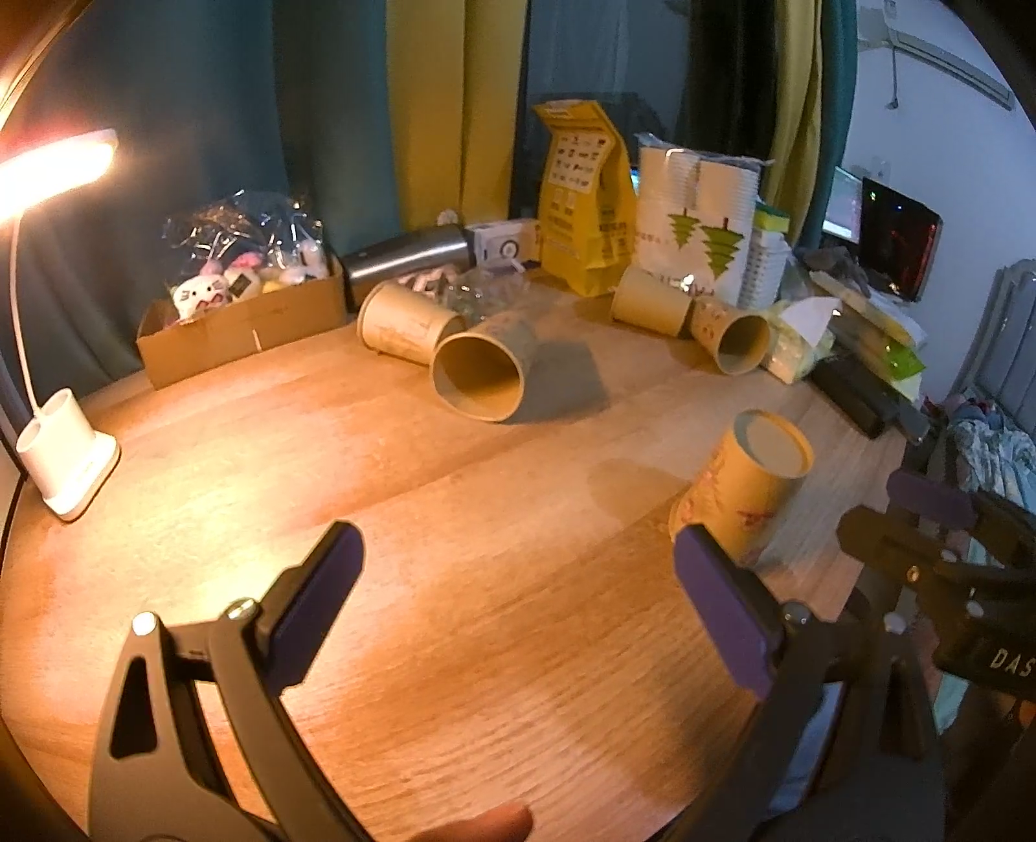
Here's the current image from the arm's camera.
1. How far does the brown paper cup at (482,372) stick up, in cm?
6.7cm
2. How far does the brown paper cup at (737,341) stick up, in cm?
6.7cm
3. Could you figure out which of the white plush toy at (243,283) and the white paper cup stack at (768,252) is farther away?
the white paper cup stack
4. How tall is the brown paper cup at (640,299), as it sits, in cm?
6.5cm
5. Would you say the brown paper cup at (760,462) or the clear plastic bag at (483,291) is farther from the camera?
the clear plastic bag
